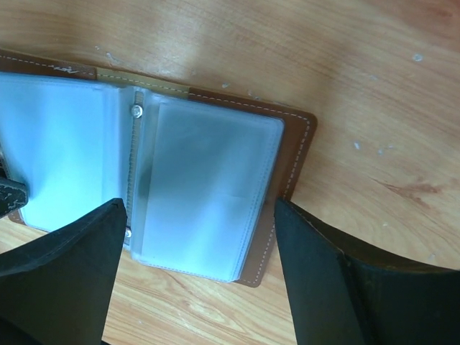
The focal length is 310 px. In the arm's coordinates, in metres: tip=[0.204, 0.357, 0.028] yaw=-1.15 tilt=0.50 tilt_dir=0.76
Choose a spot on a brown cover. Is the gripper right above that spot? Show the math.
Brown cover: at (2, 60)
Spot straight below the gripper: (189, 202)
Offset right in the picture: about -0.093 m
Offset up in the picture: about 0.068 m
Picture right, in the arm's axes = (cos(yaw), sin(yaw)) = (cos(-1.15), sin(-1.15)) = (0.408, -0.913)
Picture up, in the arm's axes = (-sin(yaw), cos(yaw)) = (0.913, 0.408)
Move = offset right * picture right + offset up * picture up = -0.093 * (0.408, -0.913) + 0.068 * (0.913, 0.408) = (0.024, 0.113) m
Target = tip + move = (0.204, 0.357) + (0.024, 0.113) = (0.228, 0.470) m
Length of the move = sqrt(0.024^2 + 0.113^2) = 0.116 m
Lined up (within 0.02 m)? 0.116 >= 0.02, so no
